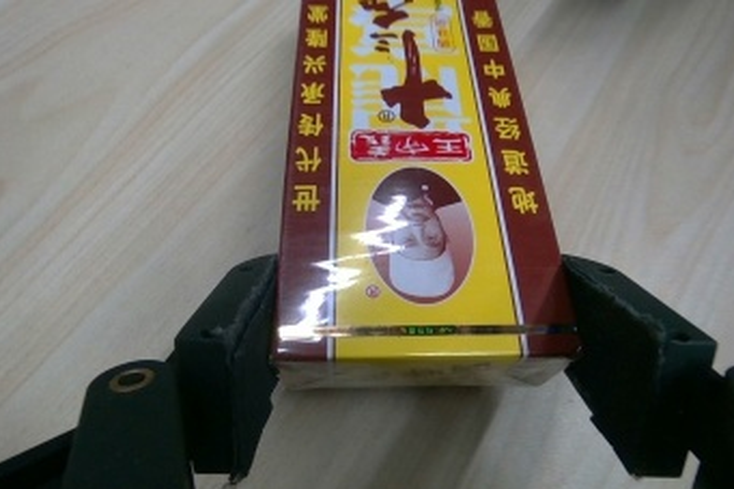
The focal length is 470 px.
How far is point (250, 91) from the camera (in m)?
0.153
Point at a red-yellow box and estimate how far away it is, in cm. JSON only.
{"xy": [425, 296], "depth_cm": 7.9}
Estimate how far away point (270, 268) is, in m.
0.084
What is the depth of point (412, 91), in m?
0.101
